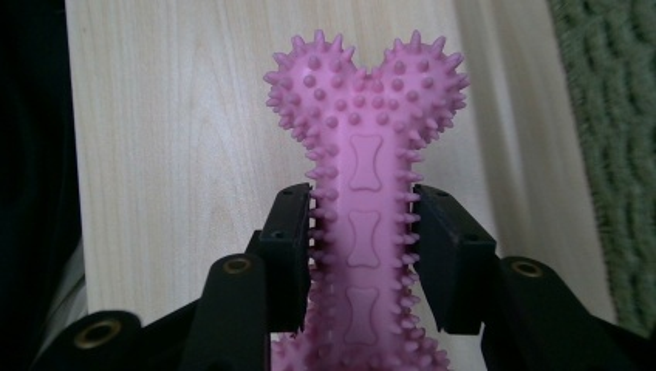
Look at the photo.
farther from camera (the pink spiky bone-shaped toy located at column 364, row 155 vs pixel column 633, row 313) = Pixel column 633, row 313.
pixel column 608, row 254 z-depth = 143 mm.
pixel column 198, row 260 z distance from camera = 158 mm.
distance from camera to pixel column 369, row 274 = 75 mm.
the pink spiky bone-shaped toy located at column 364, row 155 → pixel column 369, row 274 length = 27 mm.
